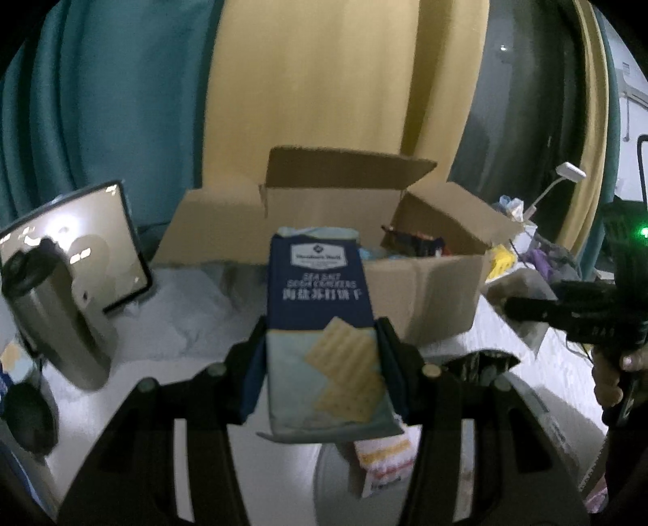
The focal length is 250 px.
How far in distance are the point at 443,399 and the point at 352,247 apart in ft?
0.314

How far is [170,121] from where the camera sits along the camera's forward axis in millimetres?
277

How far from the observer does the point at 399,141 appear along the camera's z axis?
0.406 m

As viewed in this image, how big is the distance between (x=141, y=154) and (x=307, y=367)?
373 mm

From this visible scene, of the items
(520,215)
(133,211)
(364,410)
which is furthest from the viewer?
(520,215)

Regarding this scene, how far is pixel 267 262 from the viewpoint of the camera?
192 mm

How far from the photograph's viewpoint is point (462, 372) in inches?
8.78

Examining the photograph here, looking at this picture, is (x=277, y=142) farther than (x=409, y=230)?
No

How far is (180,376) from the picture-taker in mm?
210

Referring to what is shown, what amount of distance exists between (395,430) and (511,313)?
14.9 cm

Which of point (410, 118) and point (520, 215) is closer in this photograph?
point (410, 118)

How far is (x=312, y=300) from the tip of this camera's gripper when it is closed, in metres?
0.025

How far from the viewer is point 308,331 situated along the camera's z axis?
0.102 m

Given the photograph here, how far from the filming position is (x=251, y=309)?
0.319m

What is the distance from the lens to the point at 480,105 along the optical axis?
0.587m

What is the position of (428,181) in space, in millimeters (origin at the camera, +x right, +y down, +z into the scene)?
(207, -156, 437)

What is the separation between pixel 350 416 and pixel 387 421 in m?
0.015

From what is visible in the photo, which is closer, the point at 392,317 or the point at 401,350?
the point at 401,350

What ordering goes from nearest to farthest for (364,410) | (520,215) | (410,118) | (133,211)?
(364,410), (133,211), (410,118), (520,215)

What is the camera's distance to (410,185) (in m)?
0.447

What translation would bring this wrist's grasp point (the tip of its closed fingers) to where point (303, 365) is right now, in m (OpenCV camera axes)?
(-0.007, 0.007, -0.038)

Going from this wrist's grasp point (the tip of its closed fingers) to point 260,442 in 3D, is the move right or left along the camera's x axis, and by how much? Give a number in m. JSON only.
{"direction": "left", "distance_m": 0.055}

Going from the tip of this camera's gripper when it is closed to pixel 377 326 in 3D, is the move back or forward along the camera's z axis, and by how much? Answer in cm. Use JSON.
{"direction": "back", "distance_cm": 2.2}

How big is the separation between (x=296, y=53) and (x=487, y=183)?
2.898 ft

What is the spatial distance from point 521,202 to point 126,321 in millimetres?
815

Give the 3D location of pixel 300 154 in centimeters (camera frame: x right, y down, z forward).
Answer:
(-2.8, -13.6, 29.6)

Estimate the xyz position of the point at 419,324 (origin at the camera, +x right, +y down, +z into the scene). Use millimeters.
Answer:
(107, 70, 252)
